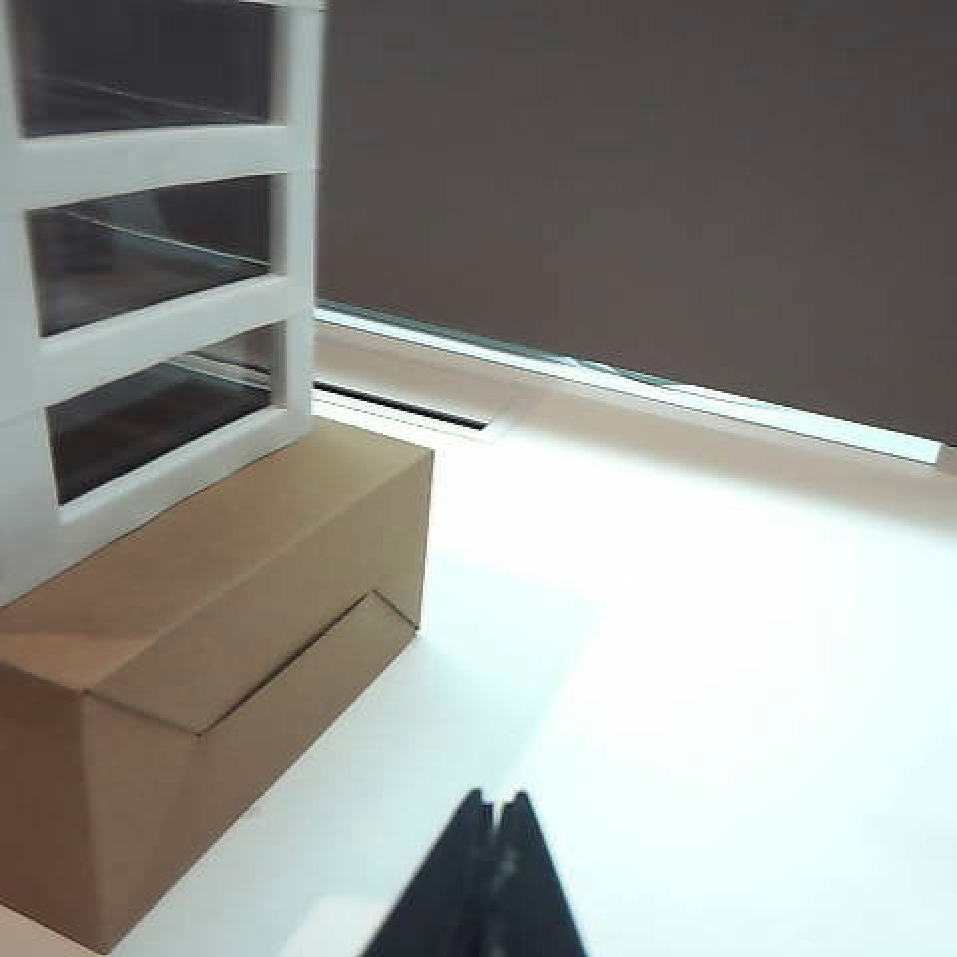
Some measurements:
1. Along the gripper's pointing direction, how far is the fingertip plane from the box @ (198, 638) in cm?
12.4
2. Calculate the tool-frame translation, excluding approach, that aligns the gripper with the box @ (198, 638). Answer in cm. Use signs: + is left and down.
[9.9, 8.6]
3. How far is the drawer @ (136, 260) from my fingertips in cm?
23.3
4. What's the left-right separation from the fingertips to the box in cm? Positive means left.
9.9
